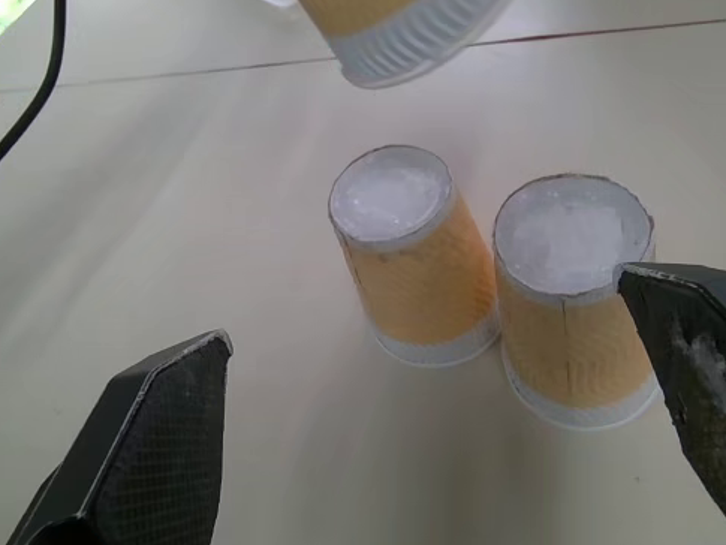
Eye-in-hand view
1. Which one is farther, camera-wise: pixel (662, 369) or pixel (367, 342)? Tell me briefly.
The more distant is pixel (367, 342).
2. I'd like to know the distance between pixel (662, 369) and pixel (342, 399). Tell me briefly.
0.187 m or so.
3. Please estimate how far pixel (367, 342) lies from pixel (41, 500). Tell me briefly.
Estimated: 0.219 m.
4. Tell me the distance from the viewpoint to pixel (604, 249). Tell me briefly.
0.177 m, roughly.
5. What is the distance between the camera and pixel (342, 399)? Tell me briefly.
It's 0.261 m away.
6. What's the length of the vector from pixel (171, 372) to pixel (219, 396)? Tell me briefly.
Roughly 0.017 m.
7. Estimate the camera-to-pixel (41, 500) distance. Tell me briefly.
Roughly 0.060 m from the viewpoint.
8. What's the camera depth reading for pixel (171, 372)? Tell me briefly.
Around 0.080 m.
